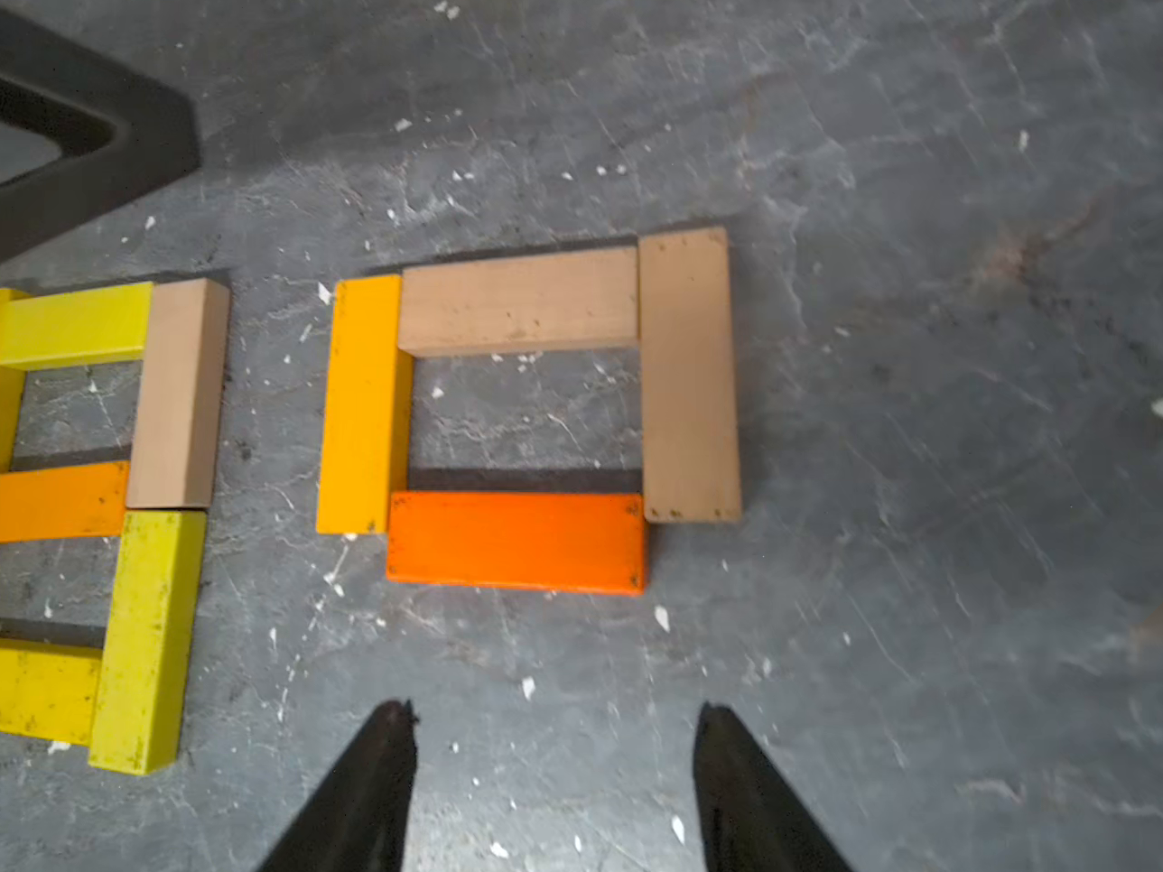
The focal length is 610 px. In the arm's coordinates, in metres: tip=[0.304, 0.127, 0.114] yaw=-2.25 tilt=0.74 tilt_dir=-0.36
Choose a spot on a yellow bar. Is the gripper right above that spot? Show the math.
Yellow bar: at (79, 327)
Spot straight below the gripper: (656, 634)
Error right in the image: about -0.254 m
Error up in the image: about 0.112 m
Image right, in the arm's axes = (cos(yaw), sin(yaw)) = (cos(-2.25), sin(-2.25)) = (-0.628, -0.778)
Image up, in the arm's axes = (-sin(yaw), cos(yaw)) = (0.778, -0.628)
Move = error right * image right + error up * image up = -0.254 * (-0.628, -0.778) + 0.112 * (0.778, -0.628) = (0.247, 0.127) m
Goal = tip + move = (0.304, 0.127) + (0.247, 0.127) = (0.551, 0.254) m
Distance to move = sqrt(0.247^2 + 0.127^2) = 0.278 m
Lined up (within 0.02 m)? 0.278 >= 0.02, so no
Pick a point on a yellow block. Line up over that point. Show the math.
Yellow block: at (138, 710)
Spot straight below the gripper: (656, 634)
Error right in the image: about -0.193 m
Error up in the image: about -0.032 m
Image right, in the arm's axes = (cos(yaw), sin(yaw)) = (cos(-2.25), sin(-2.25)) = (-0.628, -0.778)
Image up, in the arm's axes = (-sin(yaw), cos(yaw)) = (0.778, -0.628)
Move = error right * image right + error up * image up = -0.193 * (-0.628, -0.778) + (-0.032) * (0.778, -0.628) = (0.096, 0.170) m
Goal = tip + move = (0.304, 0.127) + (0.096, 0.170) = (0.400, 0.297) m
Distance to move = sqrt(0.096^2 + 0.170^2) = 0.195 m
Lined up to begin with (within 0.02 m)? 0.195 >= 0.02, so no
